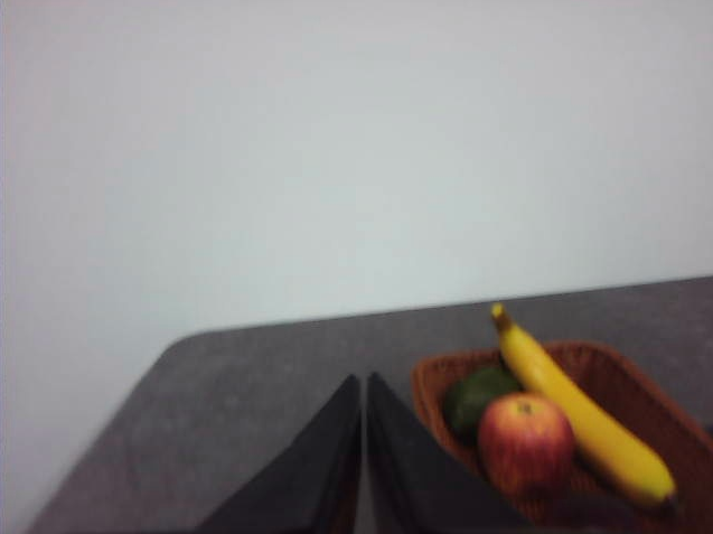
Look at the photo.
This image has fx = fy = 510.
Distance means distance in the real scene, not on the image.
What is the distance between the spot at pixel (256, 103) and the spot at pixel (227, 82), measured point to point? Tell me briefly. Around 4.3 centimeters, point to point.
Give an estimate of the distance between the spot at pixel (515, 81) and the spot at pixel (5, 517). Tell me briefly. Just about 104.3 centimeters.
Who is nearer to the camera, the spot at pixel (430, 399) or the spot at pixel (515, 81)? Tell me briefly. The spot at pixel (430, 399), it seems.
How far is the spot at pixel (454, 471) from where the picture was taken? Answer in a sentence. It's roughly 8.0 centimeters from the lens.
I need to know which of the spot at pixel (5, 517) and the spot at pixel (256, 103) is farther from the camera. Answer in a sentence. I'd go with the spot at pixel (5, 517).
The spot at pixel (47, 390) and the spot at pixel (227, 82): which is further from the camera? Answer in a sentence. I think the spot at pixel (47, 390).
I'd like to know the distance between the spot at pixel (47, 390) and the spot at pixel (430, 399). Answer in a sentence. It comes to 63.3 centimeters.
